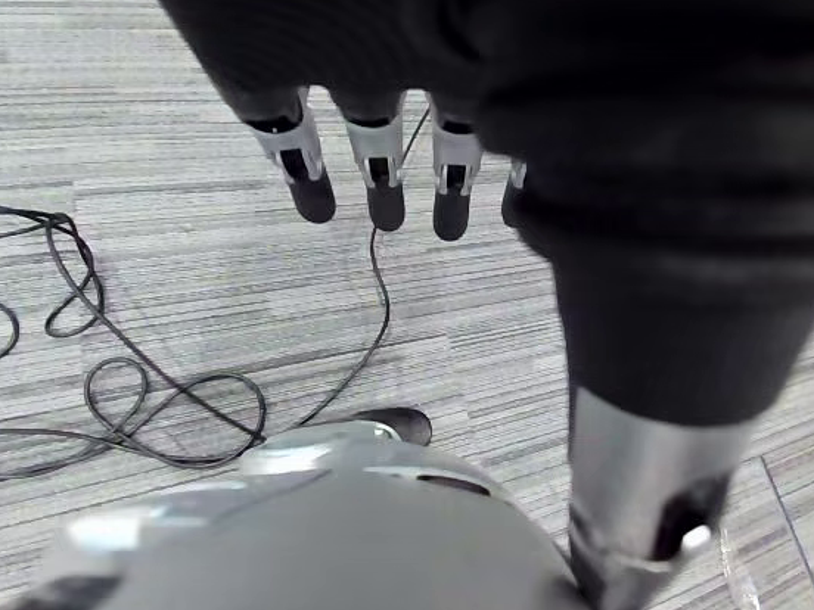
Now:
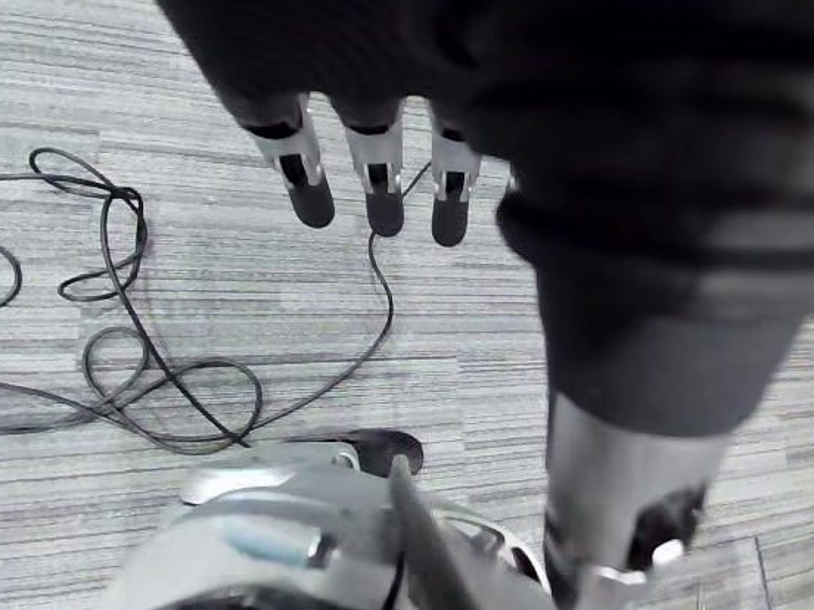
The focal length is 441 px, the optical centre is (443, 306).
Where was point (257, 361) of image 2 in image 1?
[257, 368]
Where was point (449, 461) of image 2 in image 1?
[457, 432]
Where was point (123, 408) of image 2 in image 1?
[133, 434]
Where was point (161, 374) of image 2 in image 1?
[165, 395]
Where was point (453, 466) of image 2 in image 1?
[462, 435]
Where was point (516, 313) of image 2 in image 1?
[494, 285]
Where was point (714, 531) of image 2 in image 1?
hidden
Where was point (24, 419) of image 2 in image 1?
[40, 458]
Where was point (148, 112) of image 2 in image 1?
[116, 157]
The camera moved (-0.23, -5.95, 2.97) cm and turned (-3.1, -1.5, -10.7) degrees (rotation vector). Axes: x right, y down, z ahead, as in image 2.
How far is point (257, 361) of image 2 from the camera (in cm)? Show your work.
In image 1: (257, 368)
Lens distortion: small
Without the rotation = (257, 368) rotated by (3.1, 1.5, 10.7) degrees = (265, 310)
Parallax in y = 310 - 361 = -51 px
Pixels from centre = 310 - 306 = 4 px
Depth = (focal length * move down - pixels from centre * move ahead) / parallax = (441 * (-5.95) - 4 * 2.97) / (-51) = (-2623.95 - 11.88) / (-51) = -2635.83 / (-51) = 51.7 cm
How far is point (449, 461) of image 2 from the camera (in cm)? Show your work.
In image 1: (457, 432)
Lens distortion: small
Without the rotation = (457, 432) rotated by (3.1, 1.5, 10.7) degrees = (447, 408)
Parallax in y = 408 - 461 = -53 px
Pixels from centre = 408 - 306 = 102 px
Depth = (focal length * move down - pixels from centre * move ahead) / parallax = (441 * (-5.95) - 102 * 2.97) / (-53) = (-2623.95 - 302.94) / (-53) = -2926.89 / (-53) = 55.2 cm
